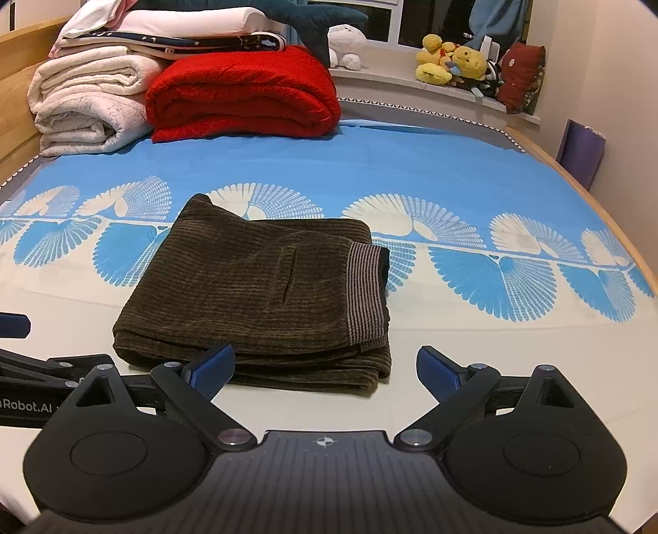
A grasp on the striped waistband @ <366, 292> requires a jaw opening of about 0.042 meters.
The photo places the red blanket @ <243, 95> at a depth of 0.751 meters.
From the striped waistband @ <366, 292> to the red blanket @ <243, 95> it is 0.729 meters.
